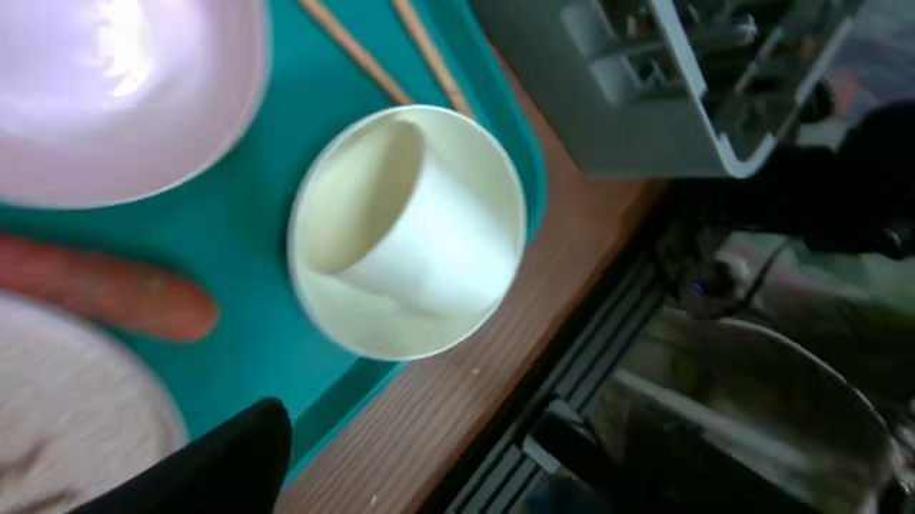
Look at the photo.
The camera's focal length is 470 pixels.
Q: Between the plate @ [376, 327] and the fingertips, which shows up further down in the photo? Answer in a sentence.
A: In the photo, the fingertips appear further down.
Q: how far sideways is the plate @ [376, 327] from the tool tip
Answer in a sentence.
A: The left/right displacement of the plate @ [376, 327] relative to the tool tip is 4.0 cm to the left.
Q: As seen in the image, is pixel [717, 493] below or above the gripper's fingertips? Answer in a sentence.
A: In the image, pixel [717, 493] is below the gripper's fingertips.
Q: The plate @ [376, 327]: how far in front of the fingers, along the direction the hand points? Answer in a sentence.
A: Looking down the gripper's axis, the fingertips are behind the plate @ [376, 327] by 12.0 cm.
